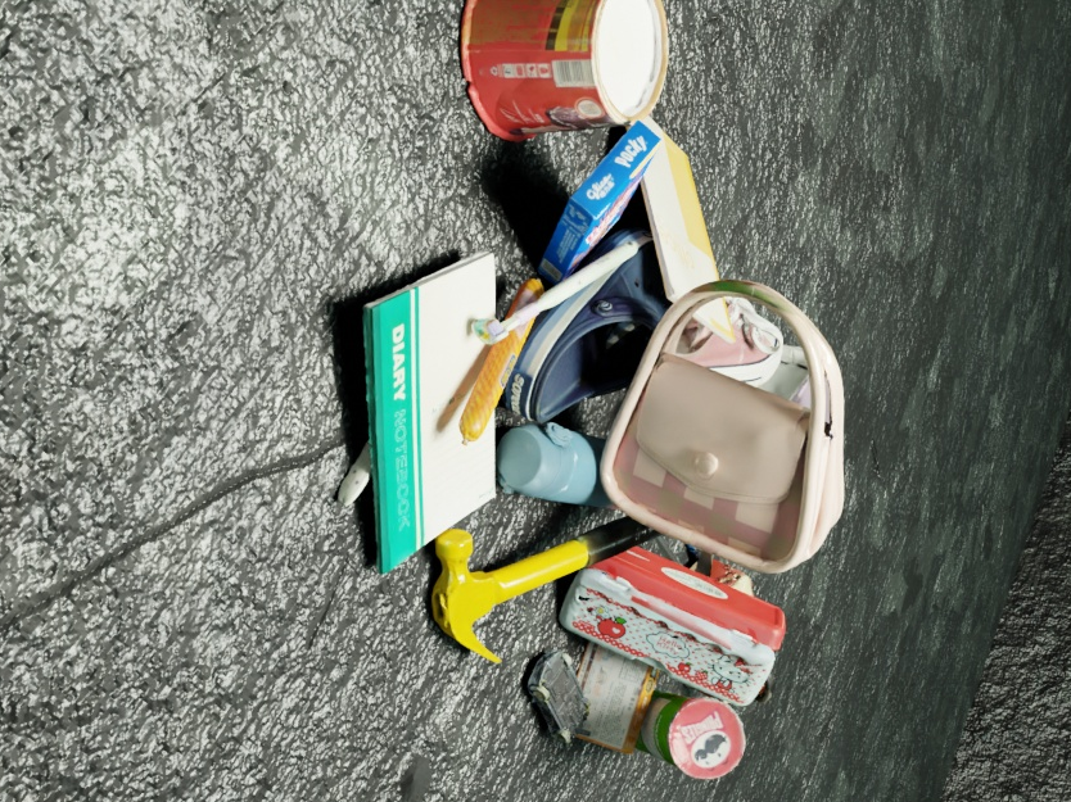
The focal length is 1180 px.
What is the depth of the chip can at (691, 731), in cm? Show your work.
Opposite edges: (638, 736), (746, 736)
Physical size across the view: about 10.6 cm
Size in pixels = 746 - 638 = 108 px
Distance from the camera = focal length * physical size / size in pixels = 1180 * 10.6 / 108 = 115.8 cm
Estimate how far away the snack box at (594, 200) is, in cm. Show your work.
Opposite edges: (660, 127), (540, 274)
Physical size across the view: about 14.8 cm
Size in pixels = sqrt((660 - 540)^2 + (274 - 127)^2) = 190 px
Distance from the camera = focal length * physical size / size in pixels = 1180 * 14.8 / 190 = 91.9 cm
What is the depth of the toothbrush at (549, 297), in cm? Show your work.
Opposite edges: (471, 334), (649, 240)
Physical size across the view: about 15.8 cm
Size in pixels = sqrt((649 - 471)^2 + (334 - 240)^2) = 201 px
Distance from the camera = focal length * physical size / size in pixels = 1180 * 15.8 / 201 = 92.8 cm
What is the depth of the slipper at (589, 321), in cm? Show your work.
Opposite edges: (643, 231), (546, 421)
Physical size across the view: about 18.2 cm
Size in pixels = sqrt((643 - 546)^2 + (421 - 231)^2) = 213 px
Distance from the camera = focal length * physical size / size in pixels = 1180 * 18.2 / 213 = 100.8 cm
